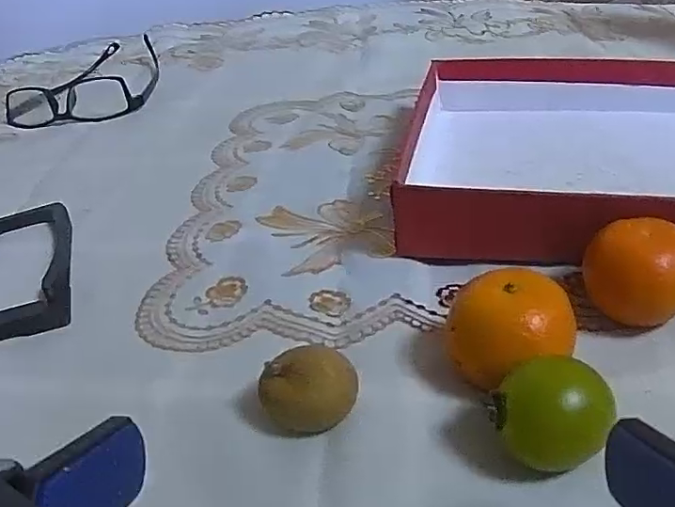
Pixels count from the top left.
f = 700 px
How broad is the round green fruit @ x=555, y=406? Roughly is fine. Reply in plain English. Close to 3 cm.
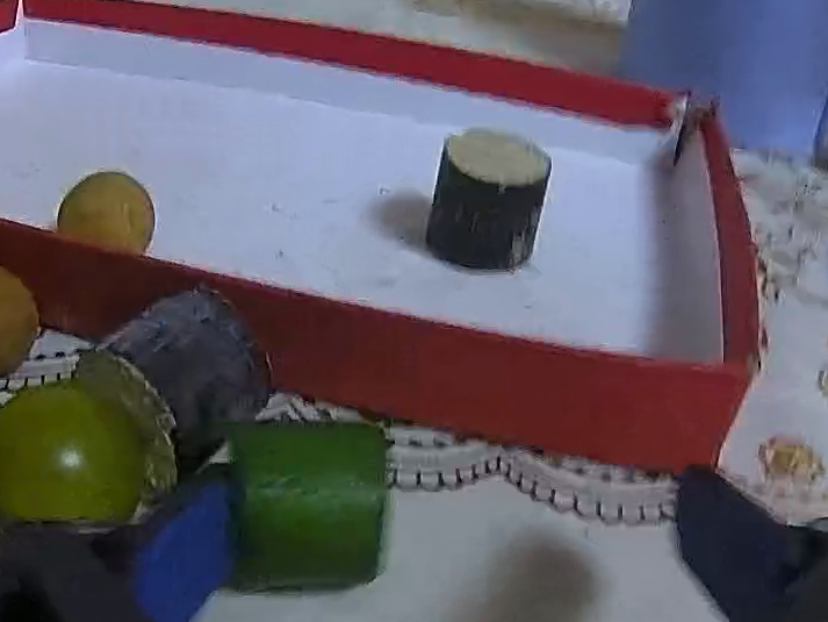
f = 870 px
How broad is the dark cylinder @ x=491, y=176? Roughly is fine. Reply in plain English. Close to 3 cm.
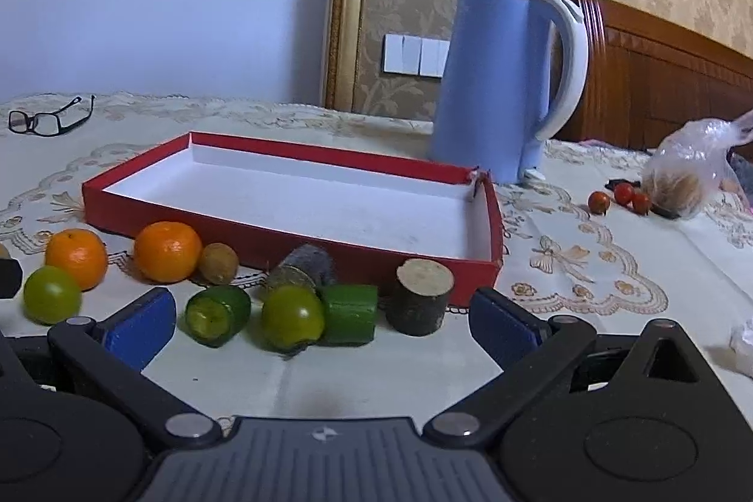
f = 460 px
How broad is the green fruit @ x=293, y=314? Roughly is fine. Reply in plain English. Close to 3 cm.
